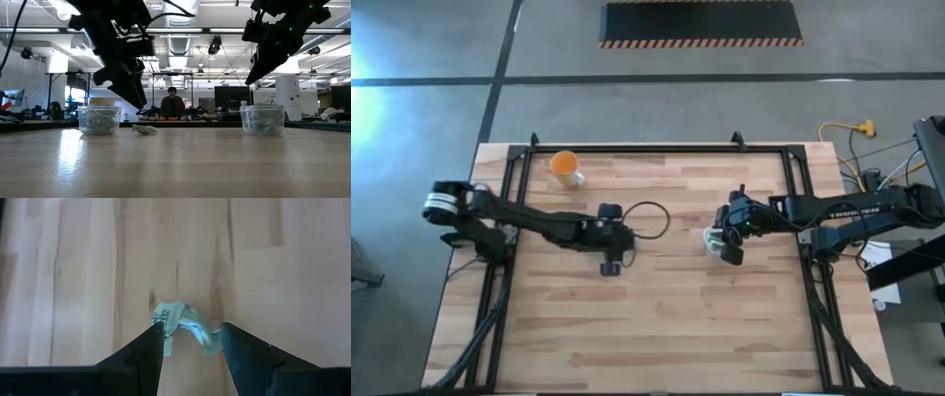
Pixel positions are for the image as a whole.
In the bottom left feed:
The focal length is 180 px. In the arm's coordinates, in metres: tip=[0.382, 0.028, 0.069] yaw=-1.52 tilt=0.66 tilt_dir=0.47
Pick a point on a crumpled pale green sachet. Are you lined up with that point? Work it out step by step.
Crumpled pale green sachet: pixel (183, 325)
Where the gripper would land if lowered straight down: (205, 333)
Gap right in the picture ≈ -0.021 m
Gap up in the picture ≈ 0.007 m
Picture right, in the arm's axes = (cos(yaw), sin(yaw)) = (cos(-1.52), sin(-1.52)) = (0.051, -0.999)
Picture up, in the arm's axes = (-sin(yaw), cos(yaw)) = (0.999, 0.051)
Move = gap right × picture right + gap up × picture up = -0.021 × (0.051, -0.999) + 0.007 × (0.999, 0.051) = (0.006, 0.021) m
Goal = tip + move = (0.382, 0.028) + (0.006, 0.021) = (0.388, 0.049) m
Length of the move = √(0.006² + 0.021²) = 0.022 m
Lined up (within 0.02 m)? 0.022 ≥ 0.02, so no
